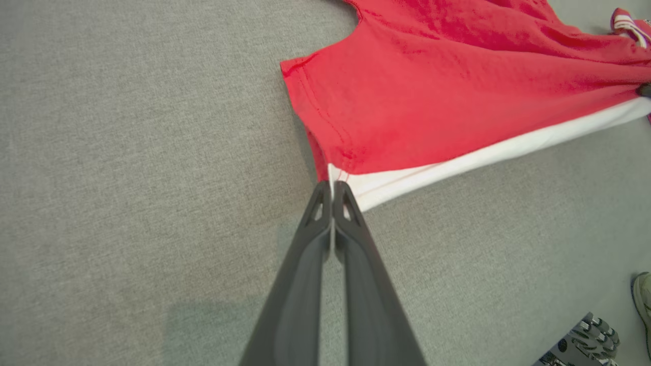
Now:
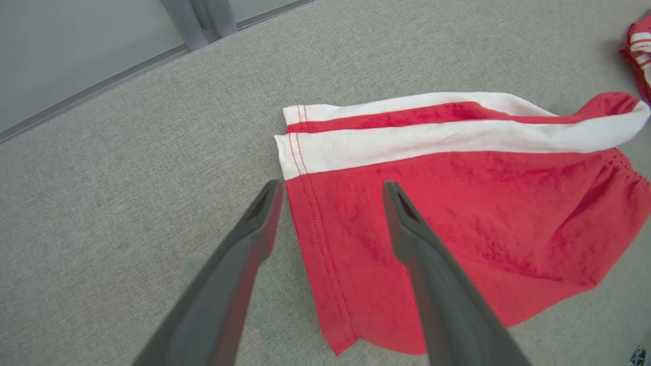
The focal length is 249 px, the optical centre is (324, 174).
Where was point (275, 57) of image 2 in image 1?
out of view
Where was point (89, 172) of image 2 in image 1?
out of view
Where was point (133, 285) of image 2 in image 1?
[202, 54]
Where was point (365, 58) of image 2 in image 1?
out of view
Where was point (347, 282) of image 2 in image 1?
[374, 86]
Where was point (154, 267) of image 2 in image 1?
[221, 47]
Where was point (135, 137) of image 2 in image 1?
out of view
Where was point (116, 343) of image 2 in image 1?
[178, 89]
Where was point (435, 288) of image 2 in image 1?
on the gripper
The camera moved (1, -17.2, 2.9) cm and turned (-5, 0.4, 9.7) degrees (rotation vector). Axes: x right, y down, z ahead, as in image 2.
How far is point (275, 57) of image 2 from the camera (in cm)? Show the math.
In image 1: out of view, so can't triangulate
Depth: about 22.5 cm
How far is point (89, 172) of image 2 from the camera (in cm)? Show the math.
In image 1: out of view, so can't triangulate
Depth: about 17.6 cm
